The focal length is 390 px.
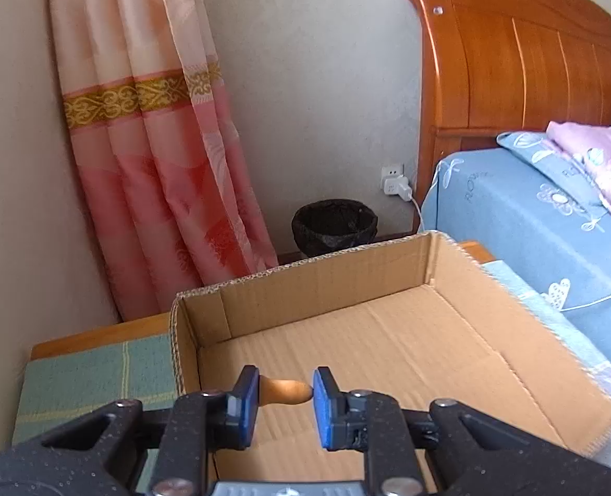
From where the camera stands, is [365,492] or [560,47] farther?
[560,47]

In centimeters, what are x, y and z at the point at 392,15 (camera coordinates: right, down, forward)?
(27.2, -72.0, 102.1)

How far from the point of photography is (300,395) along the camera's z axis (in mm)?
144

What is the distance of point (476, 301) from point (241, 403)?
27.3cm

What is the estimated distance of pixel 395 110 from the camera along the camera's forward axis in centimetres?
118.7

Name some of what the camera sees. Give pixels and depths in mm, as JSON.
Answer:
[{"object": "box", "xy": [569, 382], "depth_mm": 213}]

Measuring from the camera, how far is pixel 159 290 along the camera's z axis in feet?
2.472

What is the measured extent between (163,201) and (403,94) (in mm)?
856

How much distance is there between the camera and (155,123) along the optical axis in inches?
24.72

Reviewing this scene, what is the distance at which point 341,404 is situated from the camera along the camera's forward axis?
10.3 cm

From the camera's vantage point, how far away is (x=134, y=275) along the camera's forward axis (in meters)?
0.719

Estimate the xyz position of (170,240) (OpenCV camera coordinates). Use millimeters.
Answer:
(-260, -16, 721)

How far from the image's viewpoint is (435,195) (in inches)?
44.29

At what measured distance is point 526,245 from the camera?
2.566 ft

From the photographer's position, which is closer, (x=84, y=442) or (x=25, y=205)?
(x=84, y=442)

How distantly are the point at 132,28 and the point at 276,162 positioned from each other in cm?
66.2

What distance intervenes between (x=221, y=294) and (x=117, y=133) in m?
0.463

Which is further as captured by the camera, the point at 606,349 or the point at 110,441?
the point at 606,349
